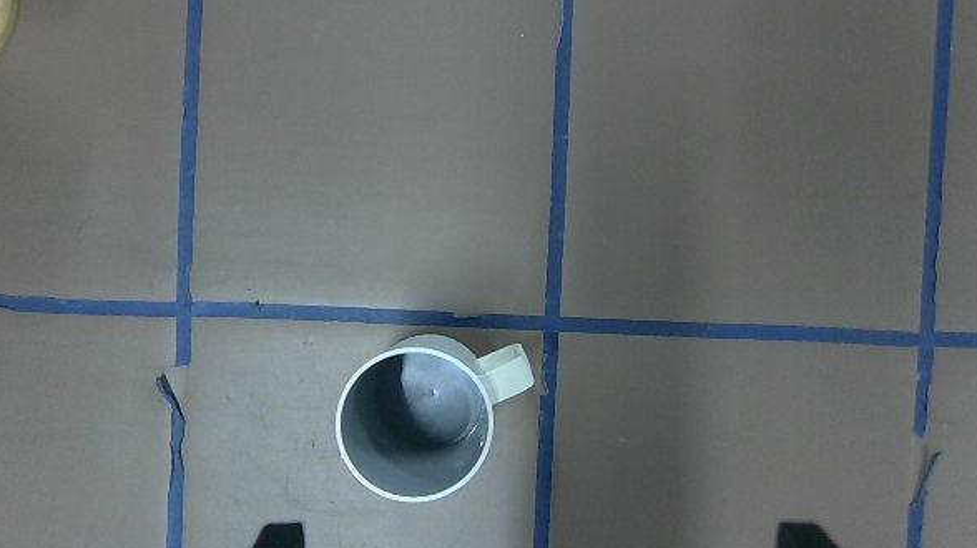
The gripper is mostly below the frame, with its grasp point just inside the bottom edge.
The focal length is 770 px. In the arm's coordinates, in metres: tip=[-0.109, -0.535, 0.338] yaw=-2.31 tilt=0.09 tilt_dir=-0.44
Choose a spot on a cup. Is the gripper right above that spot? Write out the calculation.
Cup: pixel (416, 420)
Where the gripper would land: (509, 351)
Offset right in the image: about -0.061 m
Offset up in the image: about -0.050 m
Image right, in the arm's axes = (cos(yaw), sin(yaw)) = (cos(-2.31), sin(-2.31)) = (-0.674, -0.739)
Image up, in the arm's axes = (-sin(yaw), cos(yaw)) = (0.739, -0.674)
Move = offset right * image right + offset up * image up = -0.061 * (-0.674, -0.739) + (-0.050) * (0.739, -0.674) = (0.004, 0.079) m
New position = tip + move = (-0.109, -0.535) + (0.004, 0.079) = (-0.105, -0.456) m
Length of the move = sqrt(0.004^2 + 0.079^2) = 0.079 m
Lined up (within 0.02 m)? 0.079 >= 0.02, so no
